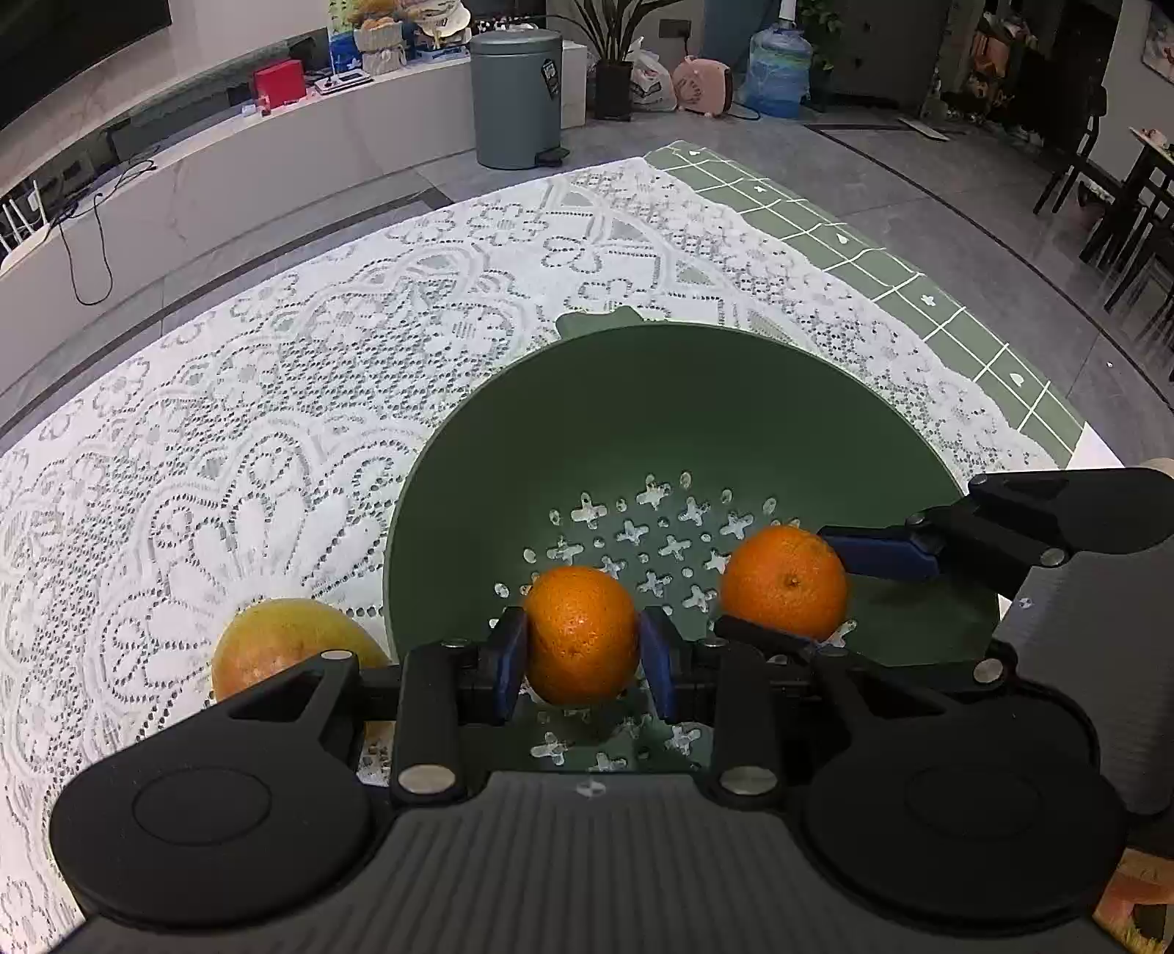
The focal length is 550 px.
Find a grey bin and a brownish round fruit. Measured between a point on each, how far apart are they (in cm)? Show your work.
Grey bin: pixel (515, 64), depth ~ 107.6 cm
Brownish round fruit: pixel (580, 614), depth ~ 14.6 cm
Difference in the image plane ~ 113.6 cm
Depth difference = 107.6 - 14.6 = 93.0 cm
Distance = sqrt(difference in the image plane**2 + depth difference**2) = sqrt(113.6**2 + 93.0**2) = 146.8 cm
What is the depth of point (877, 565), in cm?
17.1
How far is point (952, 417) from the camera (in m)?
0.30
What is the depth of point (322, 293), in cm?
34.7
